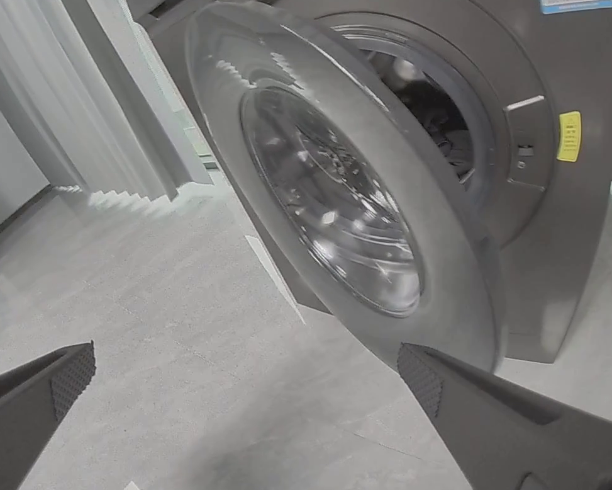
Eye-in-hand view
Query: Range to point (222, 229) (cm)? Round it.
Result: 130 centimeters.
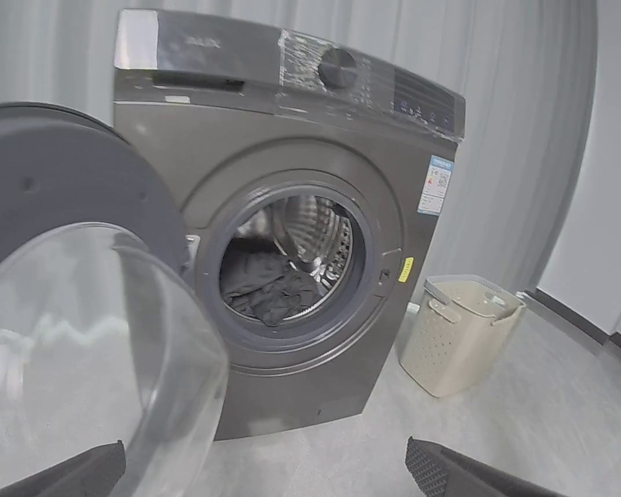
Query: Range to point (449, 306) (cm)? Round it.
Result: 91 centimeters.
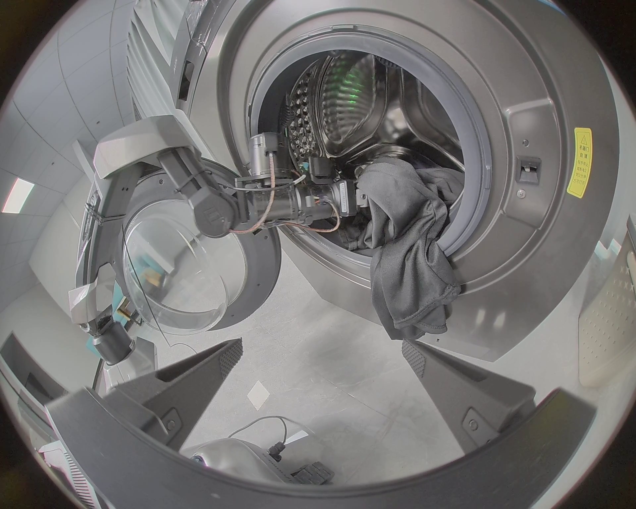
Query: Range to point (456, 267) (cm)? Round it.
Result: 18 centimeters.
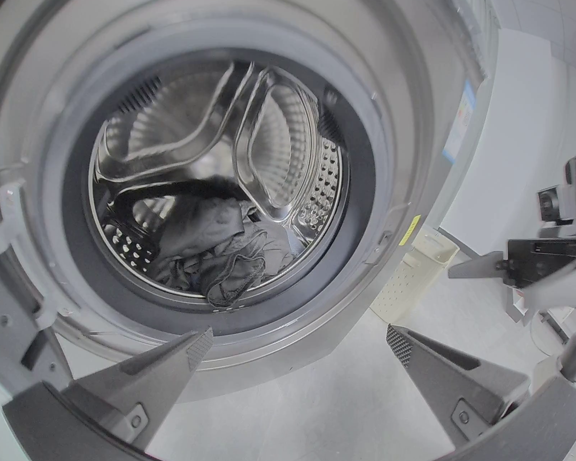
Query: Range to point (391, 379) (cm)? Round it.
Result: 46 centimeters.
